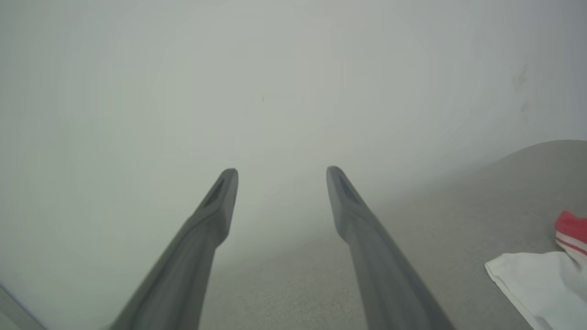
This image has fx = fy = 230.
- How far is it from the surface at (374, 195) over to the surface at (468, 154)? Give it in meters. No need to be exact.
- 0.31 m.
- Can you tell how far the surface at (430, 209) is from the camera? Give it in meters. No need to be exact.
- 0.38 m.
- Distance of the surface at (468, 154) from the lens? Give it in meters. No need to be exact.
- 0.63 m.
- I need to know if the surface at (267, 109) is closer than 0.9 m to the camera.
- Yep.
